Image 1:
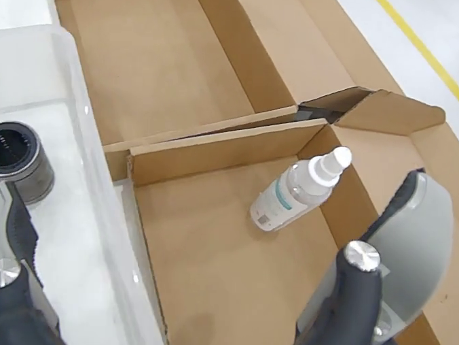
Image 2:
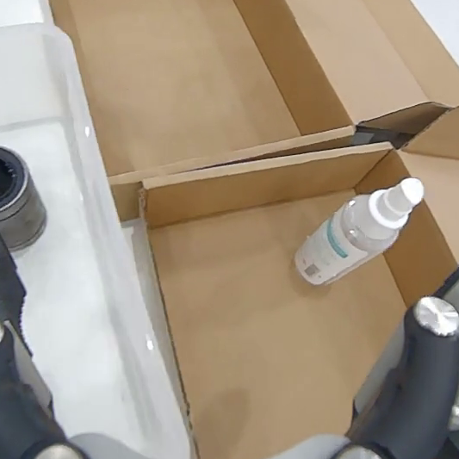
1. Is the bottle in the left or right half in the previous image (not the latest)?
Right
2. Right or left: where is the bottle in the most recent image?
Right
